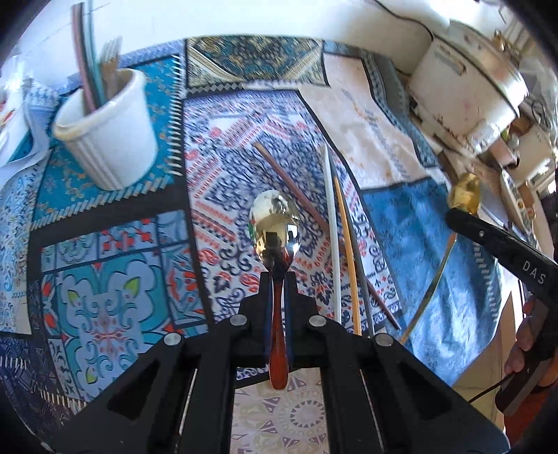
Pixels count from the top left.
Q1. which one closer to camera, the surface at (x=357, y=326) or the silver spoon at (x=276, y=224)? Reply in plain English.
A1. That's the silver spoon at (x=276, y=224).

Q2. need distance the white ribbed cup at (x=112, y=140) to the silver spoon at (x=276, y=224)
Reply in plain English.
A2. Estimated: 14.4 centimeters.

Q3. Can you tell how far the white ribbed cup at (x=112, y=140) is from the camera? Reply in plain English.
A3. The white ribbed cup at (x=112, y=140) sits about 11.9 centimeters away.

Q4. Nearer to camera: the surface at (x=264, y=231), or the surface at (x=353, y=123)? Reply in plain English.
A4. The surface at (x=264, y=231).

